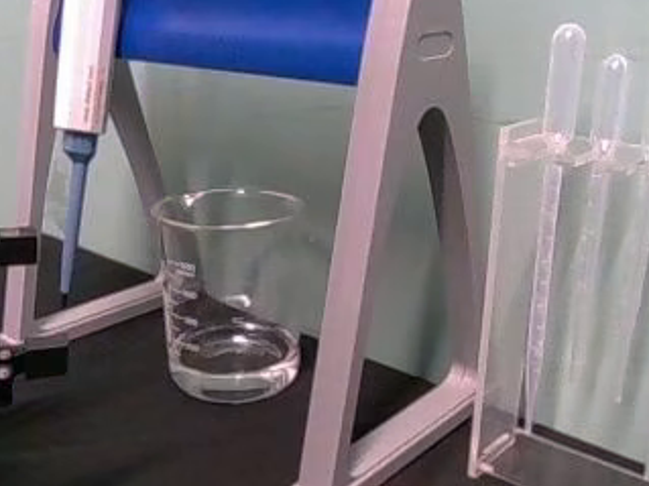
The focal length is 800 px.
<question>For this image, determine the depth of point (517, 19). Tell me briefly.</question>
<answer>The distance from the camera to point (517, 19) is 0.431 meters.</answer>
<question>For this image, determine the depth of point (17, 369). Tell me briefly.</question>
<answer>The distance from the camera to point (17, 369) is 0.331 meters.</answer>
<question>For this image, determine the depth of point (157, 301). Tell me briefly.</question>
<answer>The distance from the camera to point (157, 301) is 0.636 meters.</answer>
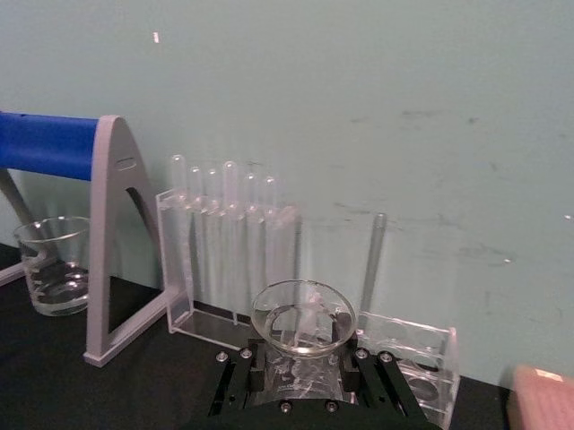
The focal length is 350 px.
<question>For this image, determine the depth of point (242, 215). Tell me briefly.</question>
<answer>The distance from the camera to point (242, 215) is 0.380 meters.</answer>
<question>For this image, determine the depth of point (18, 289). Tell me briefly.</question>
<answer>The distance from the camera to point (18, 289) is 0.536 meters.</answer>
<question>For this image, determine the depth of point (33, 271). Tell me briefly.</question>
<answer>The distance from the camera to point (33, 271) is 0.457 meters.</answer>
